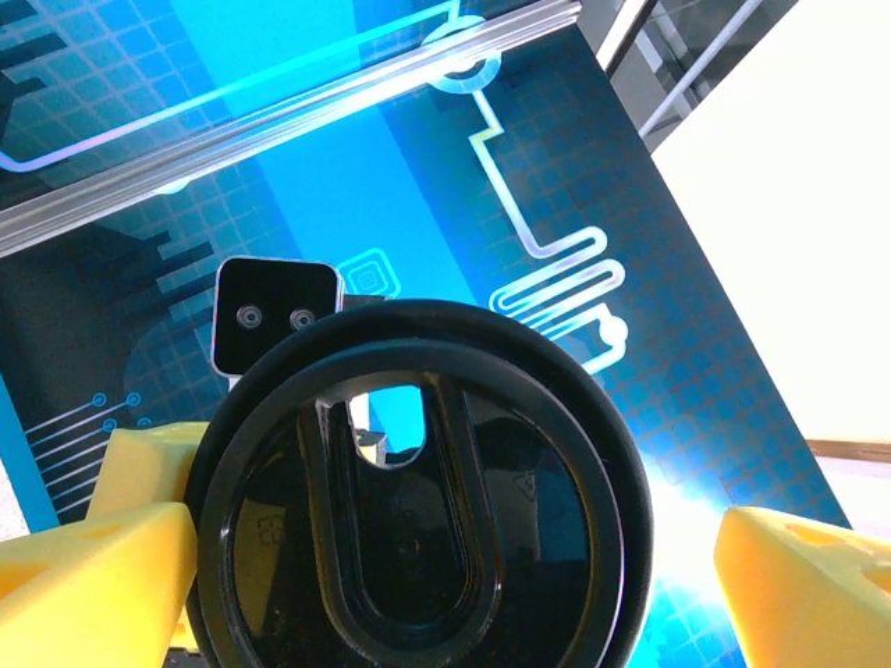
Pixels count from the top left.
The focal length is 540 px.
Prompt: I'm trying to aim at the round black plastic lid at x=418, y=487 — tell me the sideways and up/down shift.
Response: Correction is 0.6 centimetres left and 0.6 centimetres up.

Prompt: Find the depth of the round black plastic lid at x=418, y=487.
Response: Roughly 9.4 centimetres from the viewpoint.

